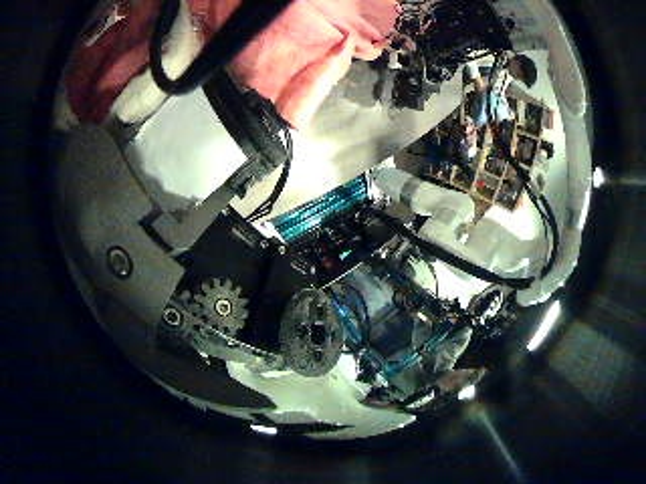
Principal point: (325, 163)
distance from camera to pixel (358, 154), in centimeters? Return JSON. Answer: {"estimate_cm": 33.1}
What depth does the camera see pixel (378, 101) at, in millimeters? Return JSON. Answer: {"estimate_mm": 311}
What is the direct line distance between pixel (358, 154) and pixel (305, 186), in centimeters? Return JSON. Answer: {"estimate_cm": 13.4}
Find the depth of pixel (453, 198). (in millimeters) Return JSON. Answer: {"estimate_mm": 293}
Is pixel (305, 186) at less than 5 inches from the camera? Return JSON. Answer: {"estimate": false}
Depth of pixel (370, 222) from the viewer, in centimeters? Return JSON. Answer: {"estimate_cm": 52.5}
